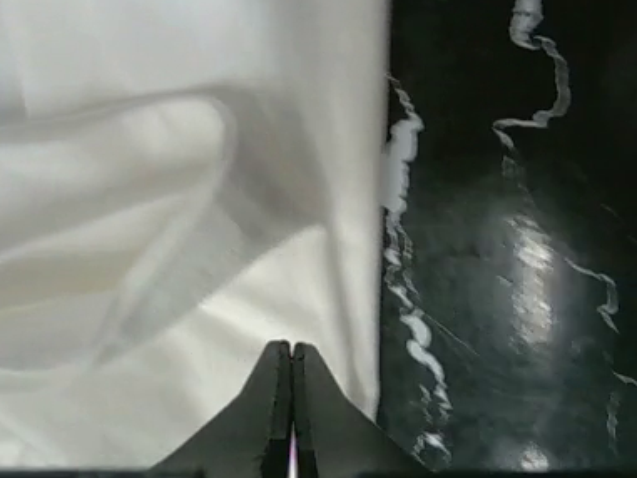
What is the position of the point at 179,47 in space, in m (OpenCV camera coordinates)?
(-0.037, -0.050, 0.175)

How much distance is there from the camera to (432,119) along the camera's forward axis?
0.179 metres

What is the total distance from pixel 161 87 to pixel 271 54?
3.3 centimetres

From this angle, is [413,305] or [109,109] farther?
[413,305]

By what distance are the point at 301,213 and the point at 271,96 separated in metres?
0.033

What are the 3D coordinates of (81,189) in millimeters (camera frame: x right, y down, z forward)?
(-70, -14, 191)

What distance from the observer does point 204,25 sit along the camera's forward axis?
0.559 ft

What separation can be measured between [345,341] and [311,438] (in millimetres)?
113

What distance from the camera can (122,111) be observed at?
181mm

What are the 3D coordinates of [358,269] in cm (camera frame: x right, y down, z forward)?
(1.2, 0.9, 19.6)

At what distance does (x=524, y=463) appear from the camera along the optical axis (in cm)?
21.9

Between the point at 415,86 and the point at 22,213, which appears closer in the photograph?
the point at 415,86

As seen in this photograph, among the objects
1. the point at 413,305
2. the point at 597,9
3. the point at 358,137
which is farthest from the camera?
the point at 413,305

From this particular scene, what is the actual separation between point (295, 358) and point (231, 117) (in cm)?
7.3

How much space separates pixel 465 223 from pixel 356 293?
0.125 feet

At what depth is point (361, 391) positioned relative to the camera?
21.8cm

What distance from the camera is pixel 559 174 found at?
0.577ft

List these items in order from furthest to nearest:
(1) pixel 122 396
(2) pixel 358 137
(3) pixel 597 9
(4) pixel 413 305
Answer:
1. (1) pixel 122 396
2. (4) pixel 413 305
3. (2) pixel 358 137
4. (3) pixel 597 9

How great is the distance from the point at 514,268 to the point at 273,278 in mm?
70

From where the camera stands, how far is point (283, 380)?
0.118m

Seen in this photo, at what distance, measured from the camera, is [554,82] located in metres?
0.167

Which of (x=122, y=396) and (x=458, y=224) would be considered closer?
(x=458, y=224)

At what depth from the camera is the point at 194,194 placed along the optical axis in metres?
0.178
